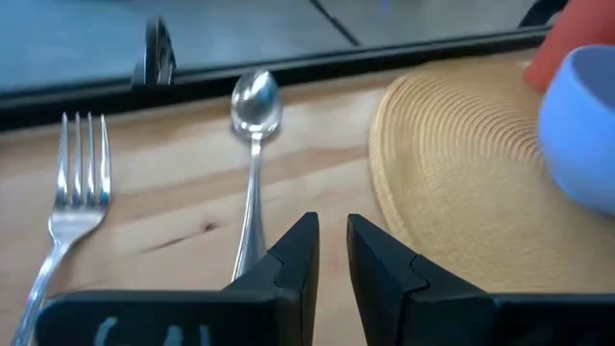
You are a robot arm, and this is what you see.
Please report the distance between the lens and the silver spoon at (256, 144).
About 243 mm
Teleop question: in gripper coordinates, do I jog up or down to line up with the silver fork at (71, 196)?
Down
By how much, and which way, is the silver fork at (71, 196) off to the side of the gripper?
156 mm to the left
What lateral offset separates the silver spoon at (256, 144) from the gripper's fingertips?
53 mm to the left
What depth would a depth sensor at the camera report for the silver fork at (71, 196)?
About 188 mm
